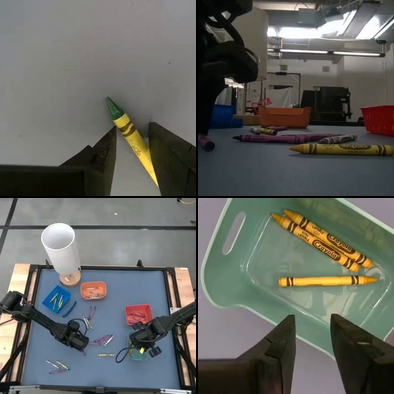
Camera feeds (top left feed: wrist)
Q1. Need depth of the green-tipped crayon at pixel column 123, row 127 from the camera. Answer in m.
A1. roughly 0.103 m

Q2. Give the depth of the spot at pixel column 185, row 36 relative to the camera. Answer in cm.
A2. roughly 9.9 cm

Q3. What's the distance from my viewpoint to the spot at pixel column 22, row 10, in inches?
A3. roughly 4.1 in

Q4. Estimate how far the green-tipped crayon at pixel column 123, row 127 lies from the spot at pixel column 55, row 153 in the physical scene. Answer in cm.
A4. roughly 4.7 cm

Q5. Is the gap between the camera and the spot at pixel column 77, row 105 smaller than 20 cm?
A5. yes

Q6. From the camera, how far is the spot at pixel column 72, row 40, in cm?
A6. roughly 10.4 cm

